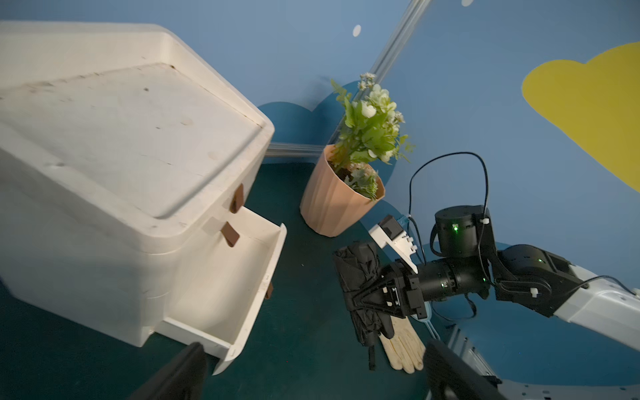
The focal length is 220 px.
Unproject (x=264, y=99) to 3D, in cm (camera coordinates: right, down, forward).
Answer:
(-13.5, -27.3, 58.2)

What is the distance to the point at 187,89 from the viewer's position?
30.7cm

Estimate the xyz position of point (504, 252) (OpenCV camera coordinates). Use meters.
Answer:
(0.265, 0.053, 0.314)

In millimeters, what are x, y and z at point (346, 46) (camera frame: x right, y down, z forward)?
(84, -429, 621)

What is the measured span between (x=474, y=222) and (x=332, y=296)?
320 mm

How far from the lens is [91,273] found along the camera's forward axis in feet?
0.66

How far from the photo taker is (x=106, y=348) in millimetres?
287

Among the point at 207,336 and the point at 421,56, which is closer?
the point at 207,336

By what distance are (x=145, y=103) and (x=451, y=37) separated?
0.74 meters

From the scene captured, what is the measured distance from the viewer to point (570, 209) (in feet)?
1.65

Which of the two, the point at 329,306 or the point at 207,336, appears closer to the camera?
the point at 207,336

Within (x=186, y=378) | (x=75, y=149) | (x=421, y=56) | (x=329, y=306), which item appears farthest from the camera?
(x=421, y=56)

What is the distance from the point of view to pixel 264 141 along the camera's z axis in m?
0.32

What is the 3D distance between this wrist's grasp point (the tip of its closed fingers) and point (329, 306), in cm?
42.7

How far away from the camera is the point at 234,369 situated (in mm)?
343

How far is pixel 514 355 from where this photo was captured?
23.95 inches

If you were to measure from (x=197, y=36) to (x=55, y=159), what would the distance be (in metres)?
0.36

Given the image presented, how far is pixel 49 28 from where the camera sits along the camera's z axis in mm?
192

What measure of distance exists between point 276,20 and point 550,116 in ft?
2.07

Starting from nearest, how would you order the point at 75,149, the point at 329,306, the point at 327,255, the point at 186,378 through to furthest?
the point at 186,378
the point at 75,149
the point at 329,306
the point at 327,255

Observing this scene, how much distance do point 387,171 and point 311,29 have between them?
0.46 m

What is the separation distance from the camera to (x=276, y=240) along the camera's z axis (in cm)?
45.6

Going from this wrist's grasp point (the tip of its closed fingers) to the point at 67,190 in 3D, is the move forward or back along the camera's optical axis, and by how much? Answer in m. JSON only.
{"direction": "forward", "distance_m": 0.051}

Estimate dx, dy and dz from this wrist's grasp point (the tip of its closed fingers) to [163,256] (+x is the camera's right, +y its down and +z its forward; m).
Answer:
(-0.122, -0.017, 0.083)

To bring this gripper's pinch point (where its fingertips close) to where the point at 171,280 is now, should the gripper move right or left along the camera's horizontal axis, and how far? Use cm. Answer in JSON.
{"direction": "left", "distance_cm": 13.8}

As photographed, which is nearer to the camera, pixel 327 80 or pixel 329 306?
pixel 329 306

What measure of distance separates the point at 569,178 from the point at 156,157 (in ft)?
2.52
